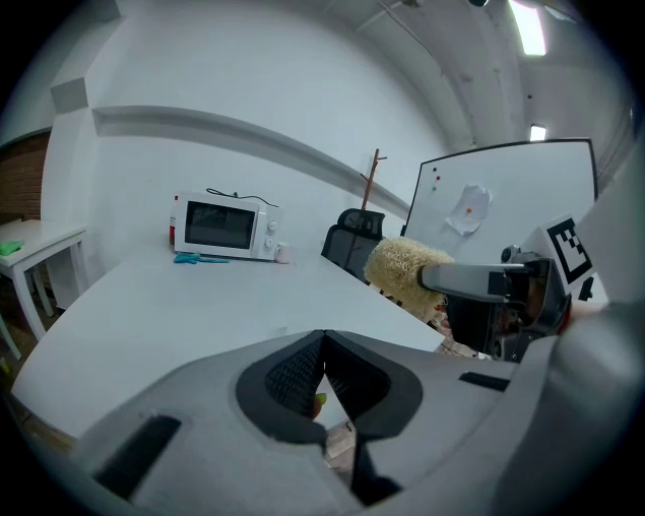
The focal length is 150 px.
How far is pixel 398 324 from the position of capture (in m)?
0.436

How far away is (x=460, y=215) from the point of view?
2.278ft

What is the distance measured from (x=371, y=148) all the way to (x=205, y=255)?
1410 millimetres

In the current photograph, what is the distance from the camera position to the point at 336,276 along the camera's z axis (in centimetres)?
73.4

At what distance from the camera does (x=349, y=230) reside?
1027 mm

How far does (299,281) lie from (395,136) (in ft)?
5.425

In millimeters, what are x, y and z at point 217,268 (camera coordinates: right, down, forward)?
(-378, 40, 491)

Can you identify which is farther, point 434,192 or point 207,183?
point 434,192

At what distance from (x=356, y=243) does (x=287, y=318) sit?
727 mm

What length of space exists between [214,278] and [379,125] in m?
1.664

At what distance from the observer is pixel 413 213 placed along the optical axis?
1.077 m

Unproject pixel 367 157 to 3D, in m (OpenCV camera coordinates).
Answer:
(0.375, -0.839, 1.120)

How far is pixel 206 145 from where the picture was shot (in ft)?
2.248

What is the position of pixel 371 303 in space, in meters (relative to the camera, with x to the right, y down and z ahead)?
(0.181, 0.169, 0.544)

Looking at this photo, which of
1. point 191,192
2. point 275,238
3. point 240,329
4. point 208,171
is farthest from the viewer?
point 208,171

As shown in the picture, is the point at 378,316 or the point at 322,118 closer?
the point at 378,316

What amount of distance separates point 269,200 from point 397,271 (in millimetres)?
1045

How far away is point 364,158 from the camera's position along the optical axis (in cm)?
111.0

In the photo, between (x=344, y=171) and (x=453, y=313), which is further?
(x=344, y=171)

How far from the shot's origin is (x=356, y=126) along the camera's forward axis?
985mm

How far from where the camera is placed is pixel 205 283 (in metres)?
0.379

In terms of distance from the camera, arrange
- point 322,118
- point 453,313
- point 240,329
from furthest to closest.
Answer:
point 322,118
point 240,329
point 453,313

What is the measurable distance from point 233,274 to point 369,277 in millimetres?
478
